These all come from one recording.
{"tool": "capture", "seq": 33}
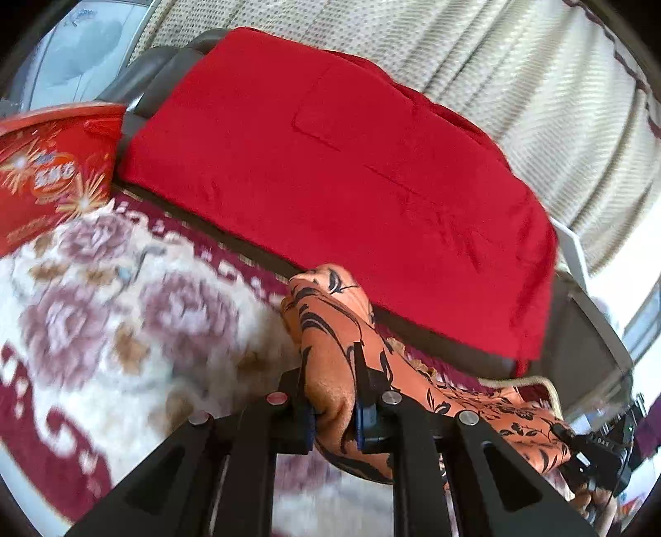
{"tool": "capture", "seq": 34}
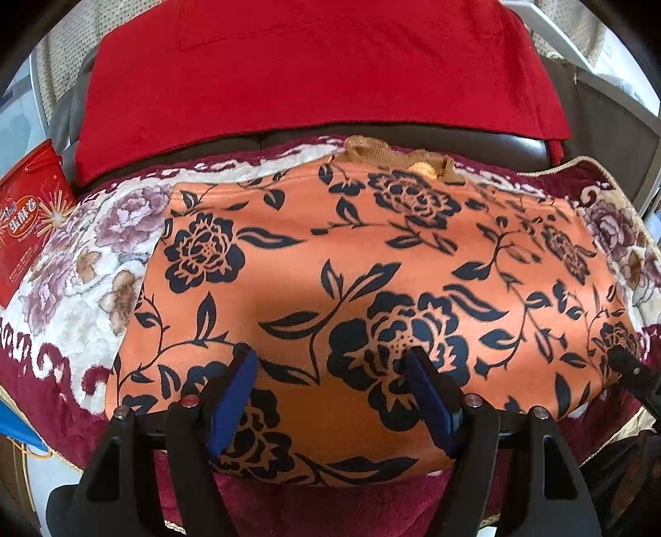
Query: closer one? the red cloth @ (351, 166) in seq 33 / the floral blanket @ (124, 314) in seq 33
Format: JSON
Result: {"answer": "floral blanket"}
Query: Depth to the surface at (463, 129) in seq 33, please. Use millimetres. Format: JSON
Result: {"answer_mm": 577}
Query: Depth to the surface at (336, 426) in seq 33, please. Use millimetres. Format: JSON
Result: {"answer_mm": 77}
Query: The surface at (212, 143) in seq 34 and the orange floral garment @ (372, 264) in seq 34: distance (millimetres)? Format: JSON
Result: {"answer_mm": 413}
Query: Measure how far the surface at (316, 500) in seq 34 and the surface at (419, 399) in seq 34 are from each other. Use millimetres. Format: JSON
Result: {"answer_mm": 78}
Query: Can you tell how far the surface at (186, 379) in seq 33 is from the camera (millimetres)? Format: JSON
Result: {"answer_mm": 230}
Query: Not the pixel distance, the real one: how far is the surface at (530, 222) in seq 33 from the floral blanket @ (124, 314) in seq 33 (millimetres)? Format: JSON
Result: {"answer_mm": 885}
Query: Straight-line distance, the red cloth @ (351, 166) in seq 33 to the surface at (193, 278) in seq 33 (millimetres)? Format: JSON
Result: {"answer_mm": 366}
